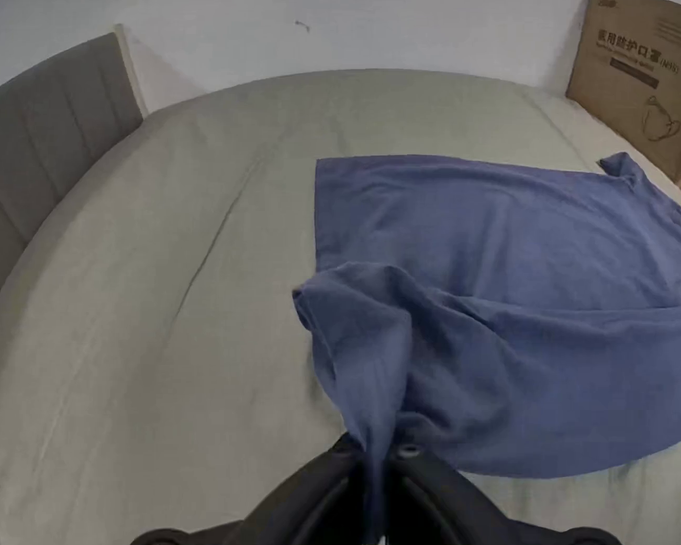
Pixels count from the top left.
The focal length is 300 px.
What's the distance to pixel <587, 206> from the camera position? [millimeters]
277 millimeters
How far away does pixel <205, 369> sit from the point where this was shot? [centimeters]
19.3 centimeters
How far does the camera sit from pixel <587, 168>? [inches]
14.1 inches
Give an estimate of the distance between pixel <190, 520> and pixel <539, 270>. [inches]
12.6 inches
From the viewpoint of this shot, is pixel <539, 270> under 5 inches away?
no
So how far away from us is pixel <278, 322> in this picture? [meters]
0.213 meters
